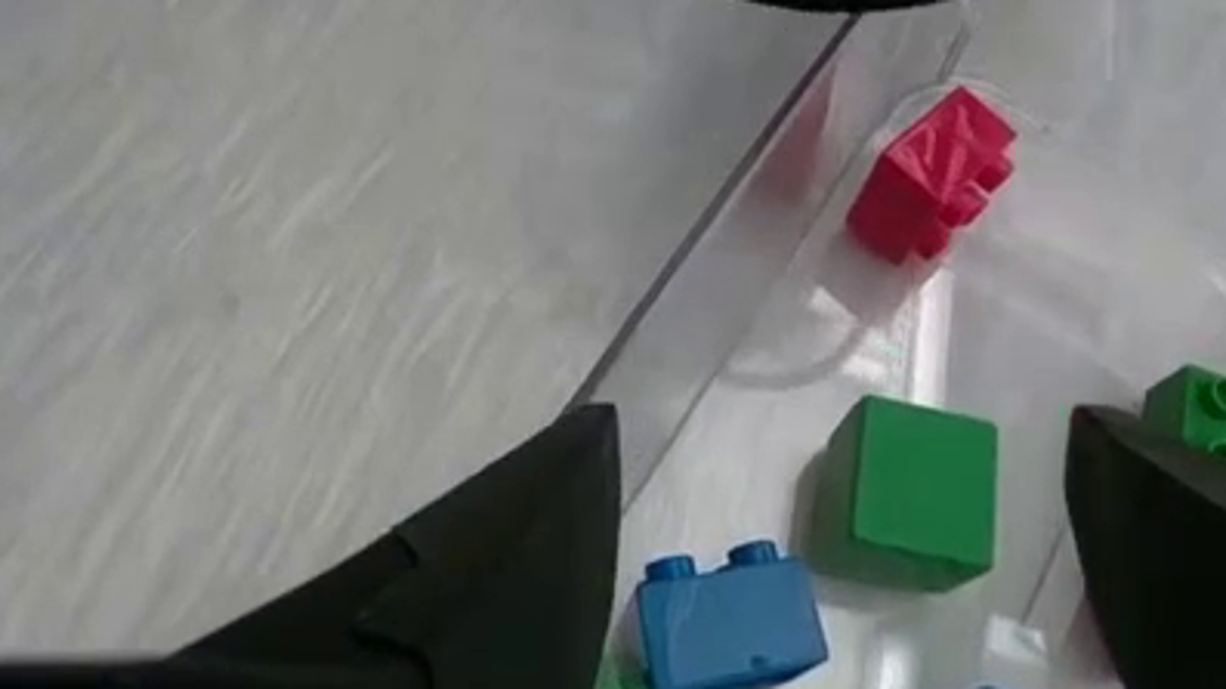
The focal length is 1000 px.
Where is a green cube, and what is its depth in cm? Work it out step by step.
Position in the image: (906, 495)
Edges: (893, 584), (926, 408)
Size in the image = √((926 - 893)² + (584 - 408)²) = 179 px
Actual size ≈ 3.8 cm
Distance from the camera = focal length · actual size / size in the image = 1000 · 3.8 / 179 = 21.2 cm
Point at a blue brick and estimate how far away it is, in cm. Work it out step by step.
Position in the image: (733, 641)
Edges: (643, 639), (813, 605)
Size in the image = √((813 - 643)² + (639 - 605)²) = 173 px
Actual size ≈ 3.2 cm
Distance from the camera = focal length · actual size / size in the image = 1000 · 3.2 / 173 = 18.5 cm
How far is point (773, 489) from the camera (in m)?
0.23
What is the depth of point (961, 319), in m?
0.26
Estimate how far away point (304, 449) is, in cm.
21.0
